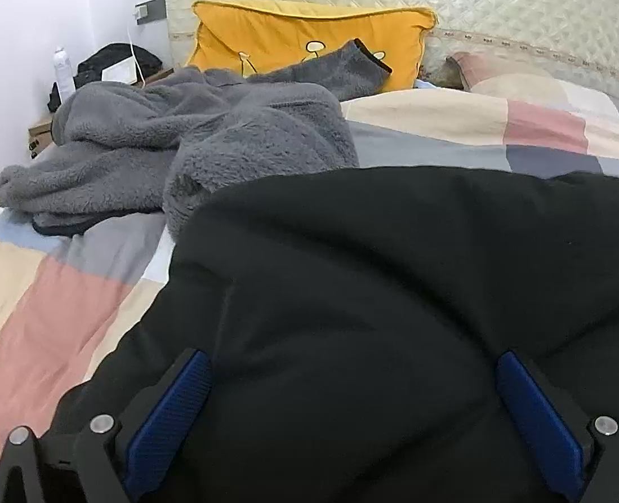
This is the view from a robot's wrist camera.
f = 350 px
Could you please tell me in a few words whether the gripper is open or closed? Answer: The gripper is open.
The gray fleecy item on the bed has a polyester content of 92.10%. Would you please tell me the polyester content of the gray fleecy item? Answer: The gray fleecy item has a polyester content of 92.10%.
Depth to the big puffy black coat at (441, 287), please. (Unit: centimeters) Answer: approx. 10.9 cm
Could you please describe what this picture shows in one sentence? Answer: A gripper with blue pads is in front of a black padded item on a bed with patchwork-patterned bedding, with a gray fleecy item and a yellow pillow behind it.
